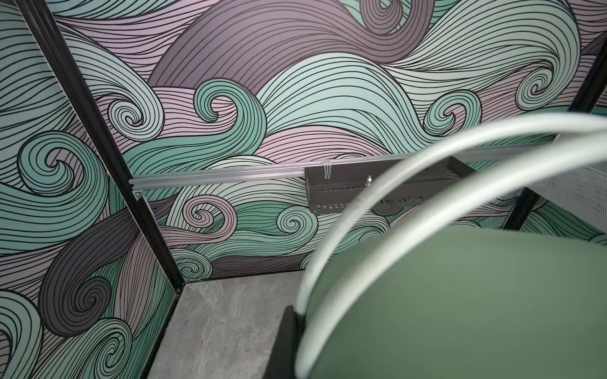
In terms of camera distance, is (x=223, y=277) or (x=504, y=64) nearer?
(x=504, y=64)

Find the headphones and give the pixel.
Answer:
(460, 296)

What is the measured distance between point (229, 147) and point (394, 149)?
0.460 meters

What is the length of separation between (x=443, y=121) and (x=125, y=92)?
0.793 m

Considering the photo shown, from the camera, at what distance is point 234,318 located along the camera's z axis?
65.7 centimetres

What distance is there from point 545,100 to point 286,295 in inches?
34.98

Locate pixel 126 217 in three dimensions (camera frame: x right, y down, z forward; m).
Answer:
(-0.482, 0.058, 0.595)

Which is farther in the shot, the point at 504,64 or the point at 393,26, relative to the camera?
the point at 504,64

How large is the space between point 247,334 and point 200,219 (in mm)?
353

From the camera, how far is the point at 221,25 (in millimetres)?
445

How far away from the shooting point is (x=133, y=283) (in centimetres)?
60.1

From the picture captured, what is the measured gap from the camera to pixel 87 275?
474 millimetres

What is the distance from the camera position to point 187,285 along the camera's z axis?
0.765 meters

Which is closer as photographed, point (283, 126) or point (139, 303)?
point (283, 126)

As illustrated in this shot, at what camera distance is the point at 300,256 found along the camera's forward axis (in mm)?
790

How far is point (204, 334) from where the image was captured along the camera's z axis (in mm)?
623

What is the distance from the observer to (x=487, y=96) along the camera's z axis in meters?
0.543

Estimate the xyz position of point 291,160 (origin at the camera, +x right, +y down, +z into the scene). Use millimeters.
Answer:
(-22, -90, 603)
